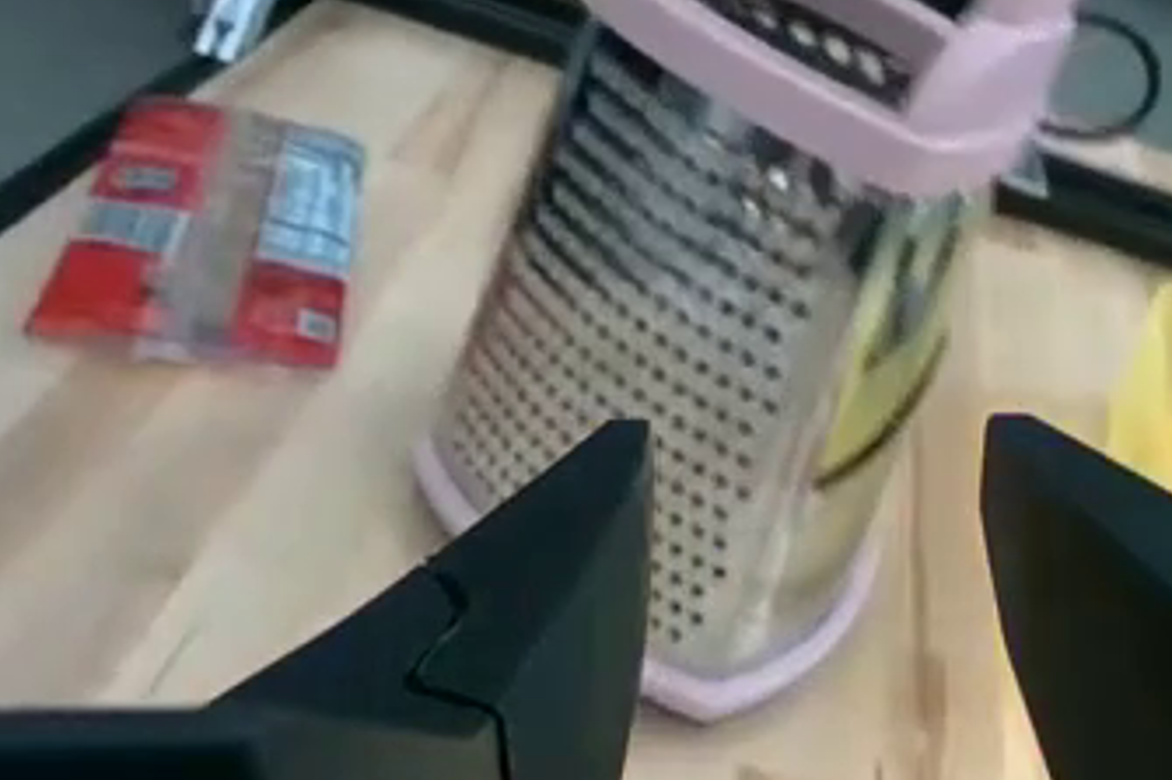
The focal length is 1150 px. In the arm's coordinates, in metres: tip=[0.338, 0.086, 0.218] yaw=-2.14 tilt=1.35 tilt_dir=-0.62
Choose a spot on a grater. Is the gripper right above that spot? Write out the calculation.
Grater: pixel (778, 190)
Where the gripper would land: below the image
Error right in the image ≈ 0.012 m
Error up in the image ≈ 0.159 m
Image right, in the arm's axes = (cos(yaw), sin(yaw)) = (cos(-2.14), sin(-2.14)) = (-0.539, -0.842)
Image up, in the arm's axes = (-sin(yaw), cos(yaw)) = (0.842, -0.539)
Move = error right * image right + error up * image up = 0.012 * (-0.539, -0.842) + 0.159 * (0.842, -0.539) = (0.127, -0.096) m
Goal = tip + move = (0.338, 0.086) + (0.127, -0.096) = (0.465, -0.010) m
Distance to move = sqrt(0.127^2 + (-0.096)^2) = 0.159 m
Lined up (within 0.02 m)? 0.159 >= 0.02, so no
